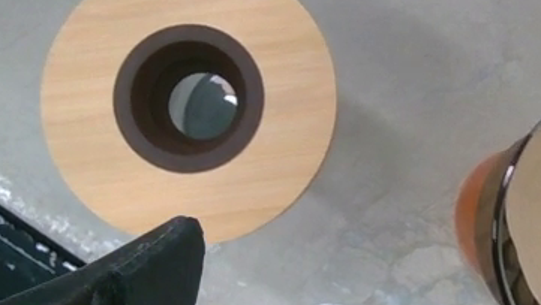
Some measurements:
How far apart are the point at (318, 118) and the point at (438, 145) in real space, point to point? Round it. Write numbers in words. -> Sixteen centimetres.
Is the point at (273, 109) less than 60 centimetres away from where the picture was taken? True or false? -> True.
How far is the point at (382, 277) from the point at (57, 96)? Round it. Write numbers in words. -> Twenty-two centimetres.
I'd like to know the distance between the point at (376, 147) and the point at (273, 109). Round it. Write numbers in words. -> Fifteen centimetres.
